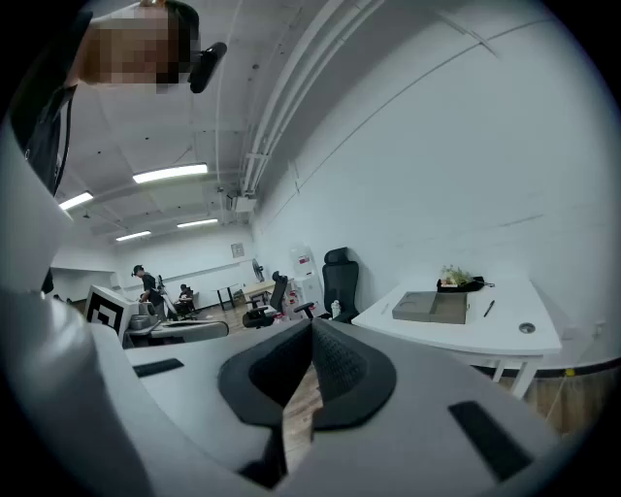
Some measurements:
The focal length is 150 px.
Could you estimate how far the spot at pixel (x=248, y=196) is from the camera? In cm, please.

351.4 centimeters or so.

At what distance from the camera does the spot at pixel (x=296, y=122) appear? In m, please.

I'd say 1.927 meters.

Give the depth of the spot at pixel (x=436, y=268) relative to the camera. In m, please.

That's 0.834 meters.

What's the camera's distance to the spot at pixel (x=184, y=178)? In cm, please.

The spot at pixel (x=184, y=178) sits about 268.1 centimeters away.

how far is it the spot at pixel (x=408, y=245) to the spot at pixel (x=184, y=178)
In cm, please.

The distance is about 444.4 centimeters.

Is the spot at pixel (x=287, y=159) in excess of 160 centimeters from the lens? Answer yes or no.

yes

